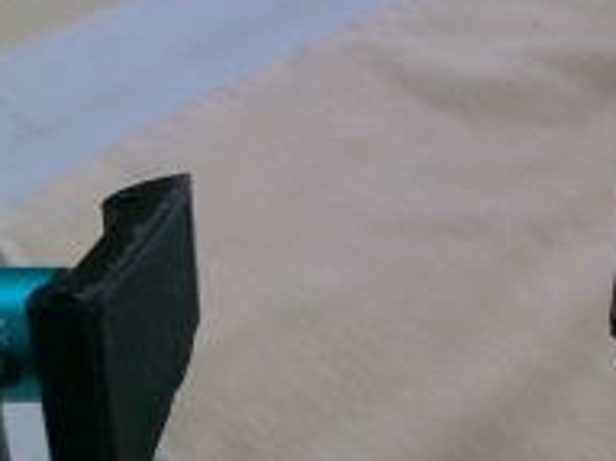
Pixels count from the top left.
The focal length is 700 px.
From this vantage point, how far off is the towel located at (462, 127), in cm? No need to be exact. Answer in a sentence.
In camera coordinates, the towel located at (462, 127) has a depth of 30 cm.

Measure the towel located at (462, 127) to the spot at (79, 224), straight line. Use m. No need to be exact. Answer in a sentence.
The towel located at (462, 127) and the spot at (79, 224) are 0.16 m apart.

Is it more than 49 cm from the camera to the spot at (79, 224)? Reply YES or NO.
NO

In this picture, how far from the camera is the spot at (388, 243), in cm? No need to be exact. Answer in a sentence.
The depth of the spot at (388, 243) is 26 cm.

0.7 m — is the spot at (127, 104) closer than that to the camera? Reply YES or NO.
YES

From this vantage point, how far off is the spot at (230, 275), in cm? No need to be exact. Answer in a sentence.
Seen from the camera, the spot at (230, 275) lies at a depth of 25 cm.

